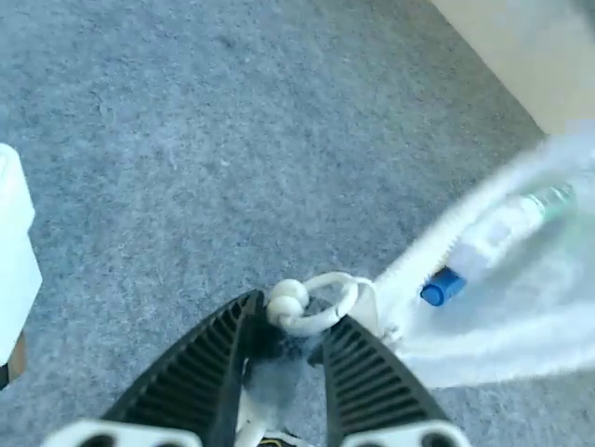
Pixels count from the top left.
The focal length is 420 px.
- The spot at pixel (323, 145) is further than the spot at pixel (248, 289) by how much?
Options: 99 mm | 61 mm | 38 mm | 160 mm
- 99 mm
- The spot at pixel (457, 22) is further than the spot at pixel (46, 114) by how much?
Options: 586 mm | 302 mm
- 302 mm
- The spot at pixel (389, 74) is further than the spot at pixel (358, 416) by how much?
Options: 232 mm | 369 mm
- 369 mm
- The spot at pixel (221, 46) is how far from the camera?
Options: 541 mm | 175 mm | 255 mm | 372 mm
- 372 mm
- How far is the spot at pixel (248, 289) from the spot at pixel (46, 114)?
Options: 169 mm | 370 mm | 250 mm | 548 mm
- 169 mm
